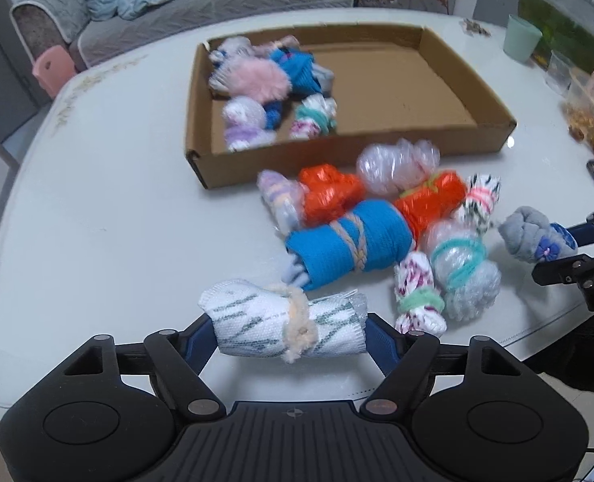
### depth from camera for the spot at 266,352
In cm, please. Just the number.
13.6

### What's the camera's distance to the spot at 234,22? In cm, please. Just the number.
43.5

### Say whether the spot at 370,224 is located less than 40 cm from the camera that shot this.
Yes

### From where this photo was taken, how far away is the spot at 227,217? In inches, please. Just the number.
9.7

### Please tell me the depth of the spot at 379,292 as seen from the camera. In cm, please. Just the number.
21.0

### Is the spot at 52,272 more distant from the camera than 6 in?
Yes

